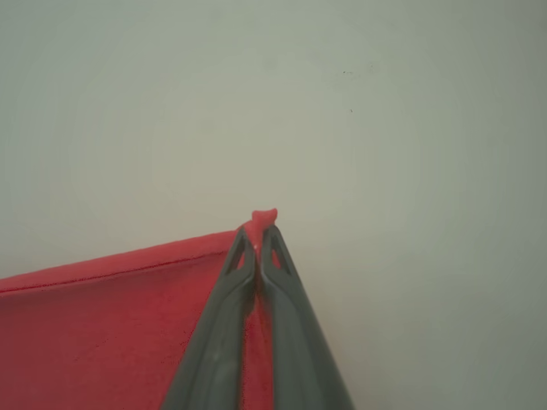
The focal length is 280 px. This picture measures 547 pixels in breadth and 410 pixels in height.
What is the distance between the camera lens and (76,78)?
0.641 ft

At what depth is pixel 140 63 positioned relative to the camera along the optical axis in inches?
7.47

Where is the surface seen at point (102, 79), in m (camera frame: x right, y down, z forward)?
(-0.115, -0.085, 0.192)

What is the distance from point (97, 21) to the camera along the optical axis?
0.198m

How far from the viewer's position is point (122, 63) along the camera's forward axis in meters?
0.191

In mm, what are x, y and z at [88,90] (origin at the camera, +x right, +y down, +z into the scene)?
(-126, -78, 192)

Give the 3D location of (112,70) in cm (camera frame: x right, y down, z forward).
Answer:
(-10.8, -9.0, 19.2)

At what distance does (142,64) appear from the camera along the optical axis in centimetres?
18.9

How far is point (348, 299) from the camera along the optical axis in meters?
0.143

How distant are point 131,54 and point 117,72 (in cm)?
1.5

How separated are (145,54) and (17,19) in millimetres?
117

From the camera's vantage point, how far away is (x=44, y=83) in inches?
7.82

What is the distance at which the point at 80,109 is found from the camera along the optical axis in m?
0.191

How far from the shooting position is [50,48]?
7.93 inches
